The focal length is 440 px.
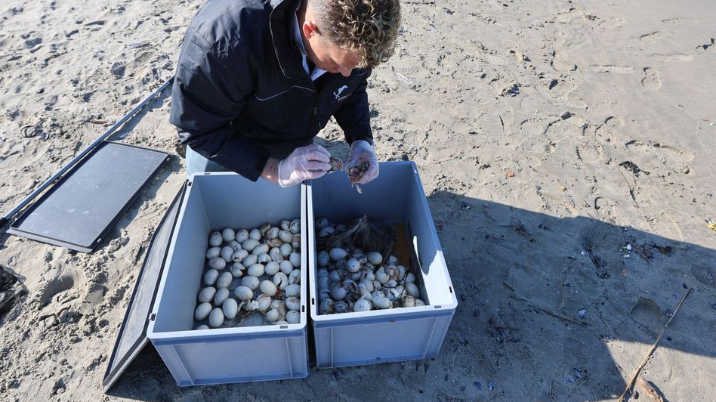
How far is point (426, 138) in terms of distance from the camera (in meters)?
3.68

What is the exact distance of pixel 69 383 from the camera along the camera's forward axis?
7.11ft

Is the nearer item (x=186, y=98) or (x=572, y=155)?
(x=186, y=98)

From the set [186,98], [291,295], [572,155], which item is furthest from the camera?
[572,155]

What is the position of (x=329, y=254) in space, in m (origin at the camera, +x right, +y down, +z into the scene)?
(-0.17, 0.32, 2.59)

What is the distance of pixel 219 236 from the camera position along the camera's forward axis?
8.69ft

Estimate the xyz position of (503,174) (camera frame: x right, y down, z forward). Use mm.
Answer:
(1137, -205, 3444)

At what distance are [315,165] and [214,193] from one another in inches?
31.2

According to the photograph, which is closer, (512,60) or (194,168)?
(194,168)

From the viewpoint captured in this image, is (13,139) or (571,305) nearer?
(571,305)

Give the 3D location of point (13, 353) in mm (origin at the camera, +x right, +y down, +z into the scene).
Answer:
(-1817, 803, 2261)

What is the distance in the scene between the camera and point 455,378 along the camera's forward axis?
2.30m

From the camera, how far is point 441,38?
191 inches

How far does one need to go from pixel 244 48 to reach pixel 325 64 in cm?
32

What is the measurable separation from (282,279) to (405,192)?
937mm

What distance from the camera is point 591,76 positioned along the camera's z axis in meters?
4.52

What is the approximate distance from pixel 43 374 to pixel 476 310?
2.35 m

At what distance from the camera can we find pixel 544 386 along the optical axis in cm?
230

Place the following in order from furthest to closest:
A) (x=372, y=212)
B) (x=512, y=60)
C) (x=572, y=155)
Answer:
(x=512, y=60) > (x=572, y=155) > (x=372, y=212)

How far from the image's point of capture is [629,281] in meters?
2.80

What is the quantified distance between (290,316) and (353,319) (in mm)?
521

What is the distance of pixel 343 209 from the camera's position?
114 inches

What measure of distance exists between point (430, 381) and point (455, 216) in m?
1.20
